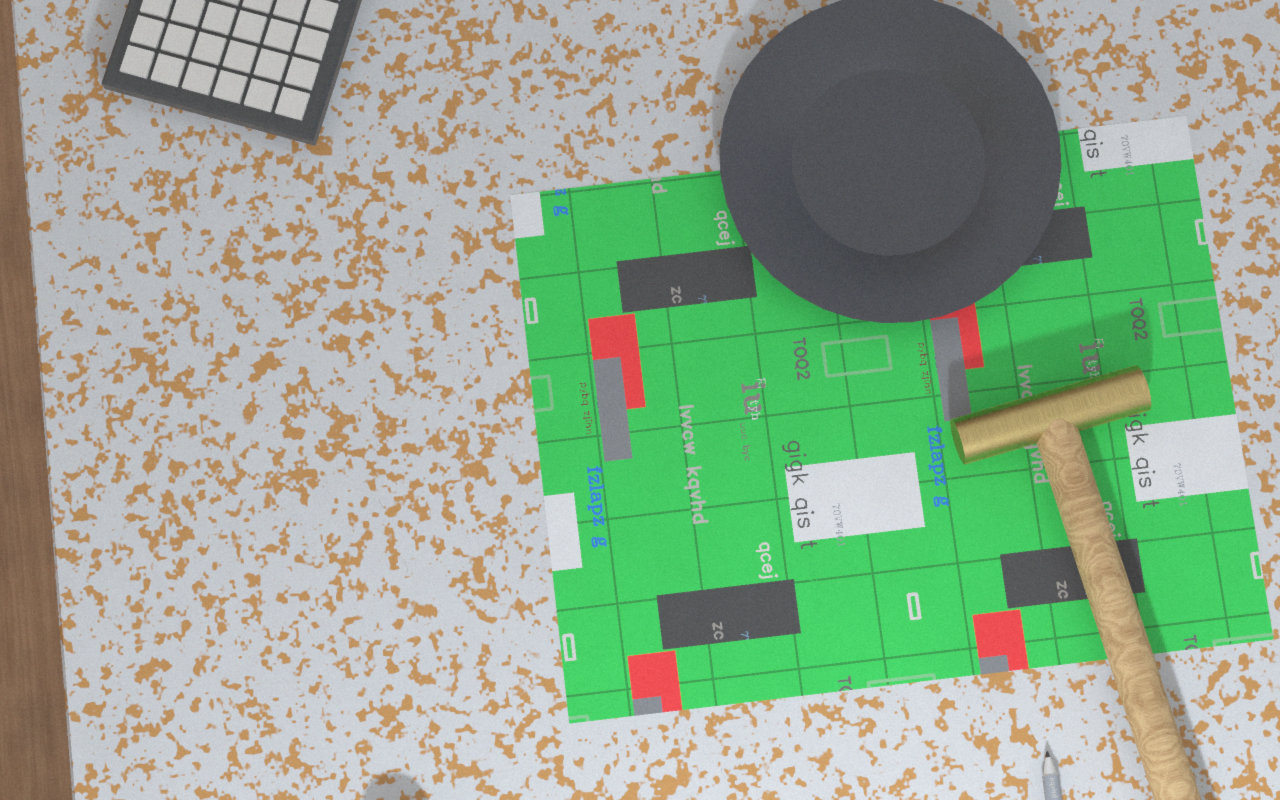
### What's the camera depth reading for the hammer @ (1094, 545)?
That's 1.37 m.

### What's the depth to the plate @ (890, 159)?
Estimated at 1.43 m.

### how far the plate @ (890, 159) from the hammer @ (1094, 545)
I get 0.25 m.

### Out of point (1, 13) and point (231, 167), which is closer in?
Point (231, 167) is the nearer one.

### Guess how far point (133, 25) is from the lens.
Roughly 1.44 m from the viewpoint.

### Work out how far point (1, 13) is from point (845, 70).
Around 1.18 m, point to point.

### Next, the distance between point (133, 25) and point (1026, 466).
Best guess: 0.58 m.

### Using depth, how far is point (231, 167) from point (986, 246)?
Close to 0.44 m.

